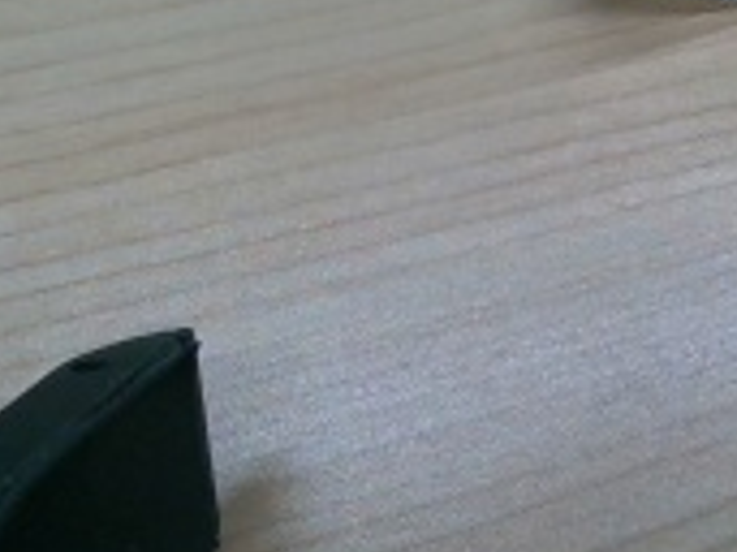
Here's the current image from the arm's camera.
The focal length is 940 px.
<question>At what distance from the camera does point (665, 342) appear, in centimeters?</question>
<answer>Depth: 10.6 centimeters.</answer>
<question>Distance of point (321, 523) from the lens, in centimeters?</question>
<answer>It's about 10.2 centimeters away.</answer>
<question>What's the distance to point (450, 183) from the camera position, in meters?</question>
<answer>0.122 meters, roughly.</answer>
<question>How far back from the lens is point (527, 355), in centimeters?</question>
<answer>10.8 centimeters or so.</answer>
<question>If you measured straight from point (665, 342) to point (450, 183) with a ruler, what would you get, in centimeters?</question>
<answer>Looks like 3.5 centimeters.</answer>
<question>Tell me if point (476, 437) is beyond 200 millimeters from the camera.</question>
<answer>No</answer>
